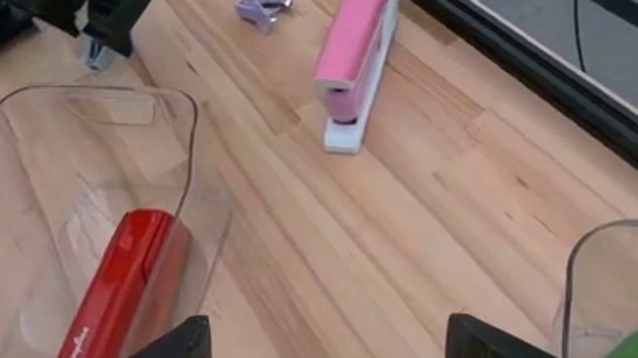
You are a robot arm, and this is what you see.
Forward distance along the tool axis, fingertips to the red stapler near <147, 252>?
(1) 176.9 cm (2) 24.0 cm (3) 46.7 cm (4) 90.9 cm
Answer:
2
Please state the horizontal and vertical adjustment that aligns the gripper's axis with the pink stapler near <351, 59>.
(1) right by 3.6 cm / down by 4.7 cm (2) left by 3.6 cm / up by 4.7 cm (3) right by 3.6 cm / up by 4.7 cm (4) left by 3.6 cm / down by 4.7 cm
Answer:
3
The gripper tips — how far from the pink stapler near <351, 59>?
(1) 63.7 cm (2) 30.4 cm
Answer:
2
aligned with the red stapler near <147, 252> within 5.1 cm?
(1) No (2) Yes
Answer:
1
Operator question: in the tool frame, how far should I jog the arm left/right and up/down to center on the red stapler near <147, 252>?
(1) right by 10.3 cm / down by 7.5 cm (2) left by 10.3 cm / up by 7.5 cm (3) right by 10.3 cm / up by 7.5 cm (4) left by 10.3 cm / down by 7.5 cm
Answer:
4
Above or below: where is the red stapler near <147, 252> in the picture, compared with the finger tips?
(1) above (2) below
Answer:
1
